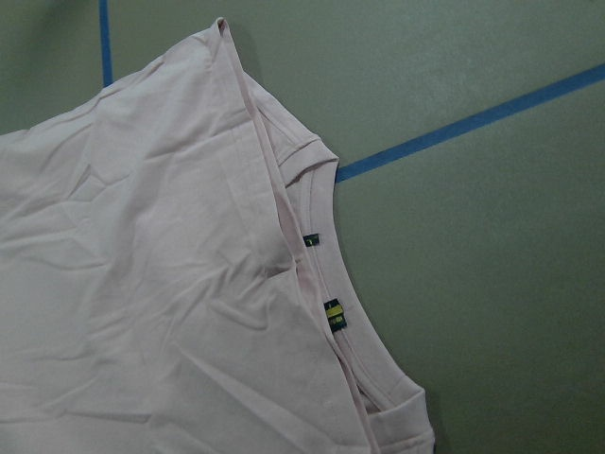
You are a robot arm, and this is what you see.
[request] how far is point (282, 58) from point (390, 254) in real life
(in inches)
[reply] Around 7.3in, point to point.
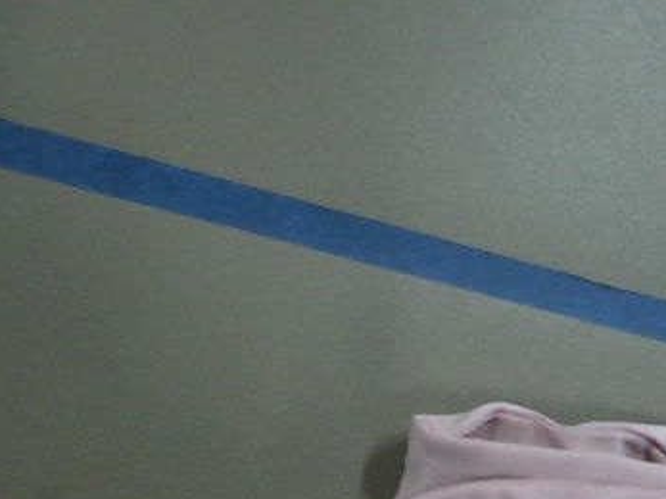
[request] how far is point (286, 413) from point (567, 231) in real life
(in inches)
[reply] Around 3.0in, point to point.
